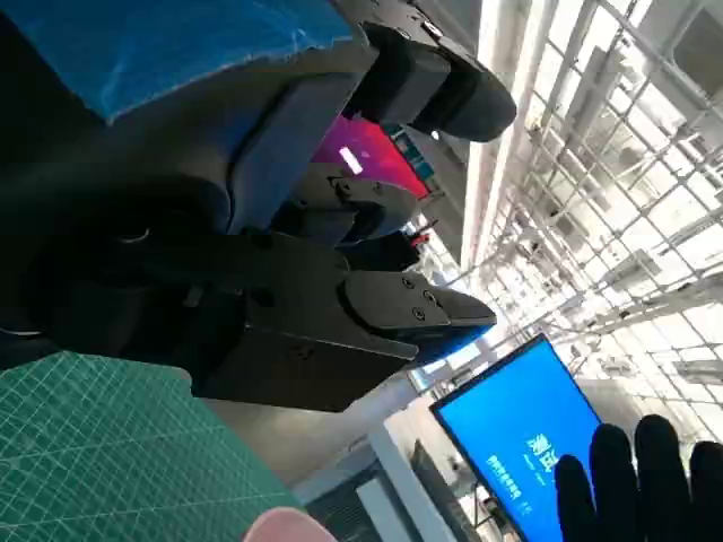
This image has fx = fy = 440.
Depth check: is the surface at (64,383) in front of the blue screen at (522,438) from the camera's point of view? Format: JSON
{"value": true}
